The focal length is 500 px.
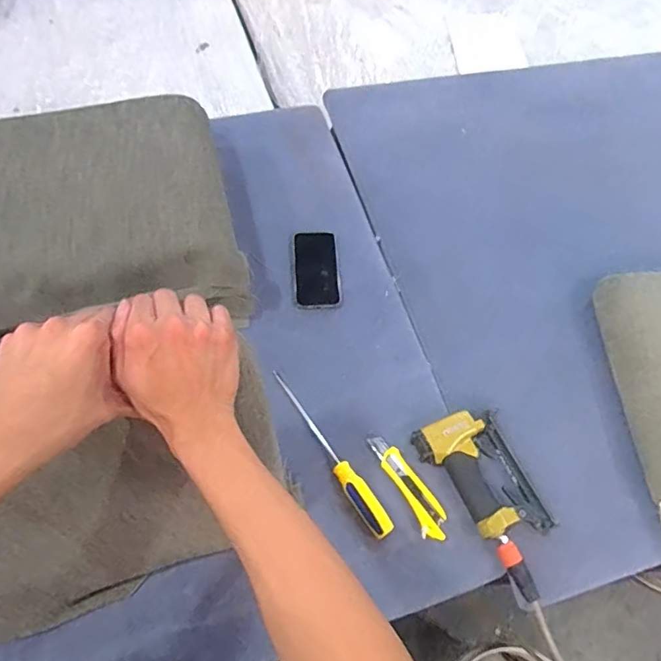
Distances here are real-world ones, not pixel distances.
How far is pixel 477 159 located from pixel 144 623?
1046 millimetres

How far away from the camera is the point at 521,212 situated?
1019mm

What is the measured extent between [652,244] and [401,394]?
625mm

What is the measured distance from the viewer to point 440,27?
162.7 centimetres

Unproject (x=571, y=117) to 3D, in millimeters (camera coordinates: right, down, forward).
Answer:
(593, -525, 1192)

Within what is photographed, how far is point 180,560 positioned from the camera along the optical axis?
0.674 meters

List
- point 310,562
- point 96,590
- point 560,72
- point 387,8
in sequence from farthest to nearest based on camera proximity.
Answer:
point 387,8
point 560,72
point 96,590
point 310,562

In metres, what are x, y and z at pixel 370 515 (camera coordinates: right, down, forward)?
(0.056, 0.256, 0.697)

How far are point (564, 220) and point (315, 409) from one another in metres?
0.657

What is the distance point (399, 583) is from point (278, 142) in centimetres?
85.6

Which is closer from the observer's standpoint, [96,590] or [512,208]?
[96,590]

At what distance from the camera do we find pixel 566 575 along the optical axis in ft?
2.234

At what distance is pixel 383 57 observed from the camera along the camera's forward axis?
1.530m

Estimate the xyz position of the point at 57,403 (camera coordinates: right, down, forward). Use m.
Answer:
(-0.188, 0.050, 0.352)

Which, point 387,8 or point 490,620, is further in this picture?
point 387,8

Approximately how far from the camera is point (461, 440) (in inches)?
28.66

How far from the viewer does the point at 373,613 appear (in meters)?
0.325

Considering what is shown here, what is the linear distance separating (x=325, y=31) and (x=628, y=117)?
0.962 meters

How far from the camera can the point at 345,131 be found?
3.685 ft

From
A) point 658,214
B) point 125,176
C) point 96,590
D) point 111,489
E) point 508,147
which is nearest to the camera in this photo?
point 111,489

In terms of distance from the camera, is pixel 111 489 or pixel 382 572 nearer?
pixel 111 489

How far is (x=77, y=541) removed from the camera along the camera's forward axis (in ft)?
1.793

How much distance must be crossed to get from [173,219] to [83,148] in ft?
0.827
